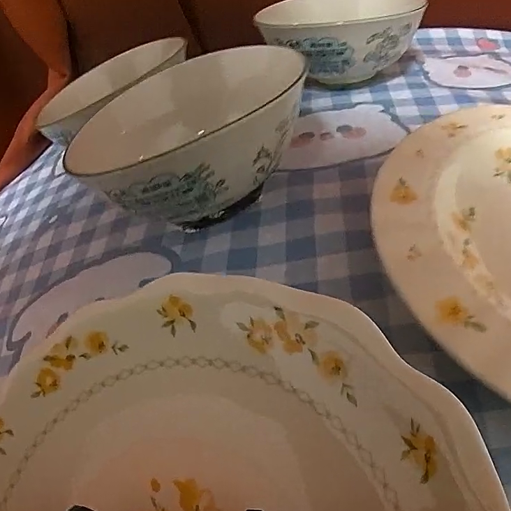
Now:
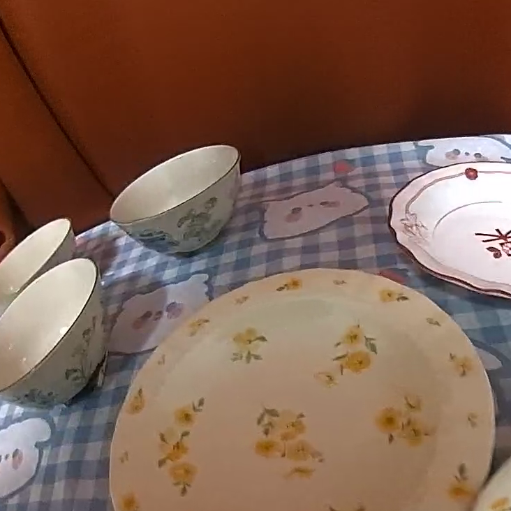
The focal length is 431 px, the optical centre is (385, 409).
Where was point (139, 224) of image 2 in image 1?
[314, 29]
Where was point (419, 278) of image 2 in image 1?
out of view
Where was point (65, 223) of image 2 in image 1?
[175, 41]
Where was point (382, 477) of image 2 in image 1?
out of view
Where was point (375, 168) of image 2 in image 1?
out of view
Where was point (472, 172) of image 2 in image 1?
out of view
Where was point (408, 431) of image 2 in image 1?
out of view
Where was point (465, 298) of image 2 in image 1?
out of view
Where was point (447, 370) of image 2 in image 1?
out of view
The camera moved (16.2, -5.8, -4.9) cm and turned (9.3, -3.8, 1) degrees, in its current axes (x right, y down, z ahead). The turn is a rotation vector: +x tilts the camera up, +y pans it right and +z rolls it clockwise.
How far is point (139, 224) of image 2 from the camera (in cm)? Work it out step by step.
Same point in image 1: (314, 29)
Lens distortion: too large to triangulate
Estimated depth ≈ 27.4 cm
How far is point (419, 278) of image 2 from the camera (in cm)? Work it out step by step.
Same point in image 1: out of view, so can't triangulate
Estimated depth ≈ 29.9 cm
